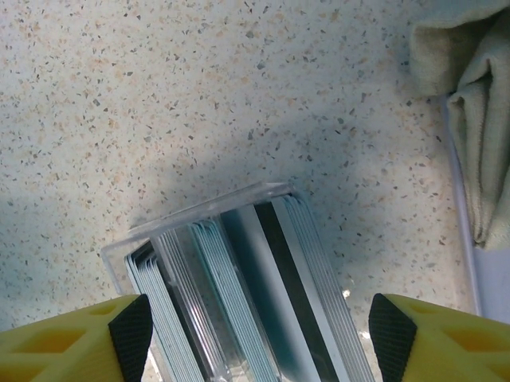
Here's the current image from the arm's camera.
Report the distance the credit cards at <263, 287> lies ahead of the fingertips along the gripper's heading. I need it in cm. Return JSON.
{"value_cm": 1.8}
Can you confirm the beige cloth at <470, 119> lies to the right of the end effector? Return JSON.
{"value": true}
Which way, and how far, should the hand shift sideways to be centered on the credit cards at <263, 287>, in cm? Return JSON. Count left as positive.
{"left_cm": -0.1}
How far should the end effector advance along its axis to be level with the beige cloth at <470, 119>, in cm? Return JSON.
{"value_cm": 5.3}
